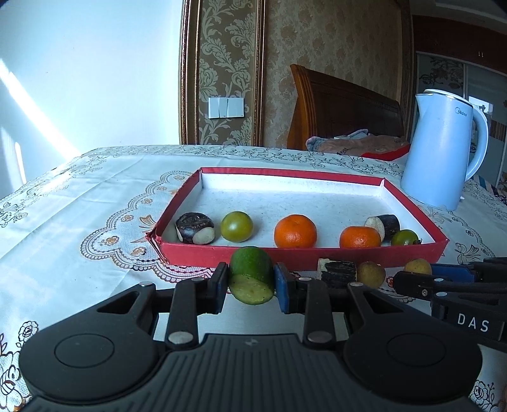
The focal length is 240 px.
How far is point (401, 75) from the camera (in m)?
2.00
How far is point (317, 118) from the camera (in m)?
1.21
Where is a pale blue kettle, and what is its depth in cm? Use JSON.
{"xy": [437, 169], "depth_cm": 35.2}
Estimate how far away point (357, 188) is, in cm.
37.4
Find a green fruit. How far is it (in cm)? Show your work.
Position in the image: (236, 226)
Opposite edges: (220, 226), (253, 226)
Span in pixels = 253 − 220 = 33 px
Real span ≈ 3.4 cm
Depth = focal length × real span / span in pixels = 240 × 3.4 / 33 = 24.7 cm
